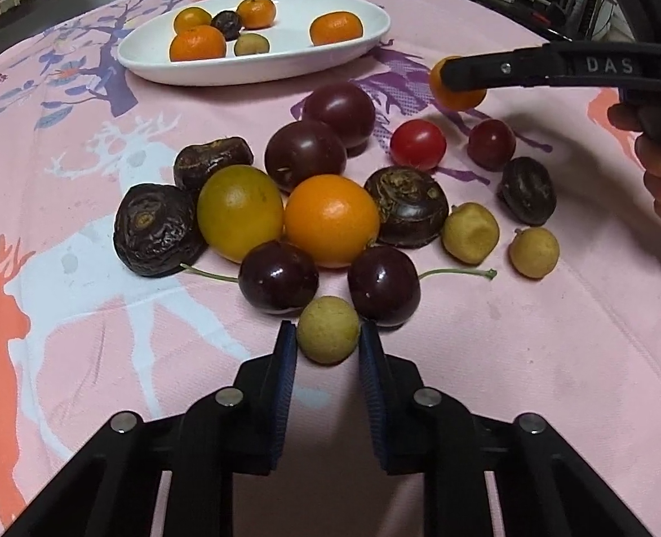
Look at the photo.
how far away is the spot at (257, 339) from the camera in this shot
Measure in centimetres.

12.9cm

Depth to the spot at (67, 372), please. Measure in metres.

0.111m

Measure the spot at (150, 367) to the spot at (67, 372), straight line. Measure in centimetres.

4.2cm

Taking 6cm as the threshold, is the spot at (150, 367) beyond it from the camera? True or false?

true

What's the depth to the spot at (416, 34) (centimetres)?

31.1cm

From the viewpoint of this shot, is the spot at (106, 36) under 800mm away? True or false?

true

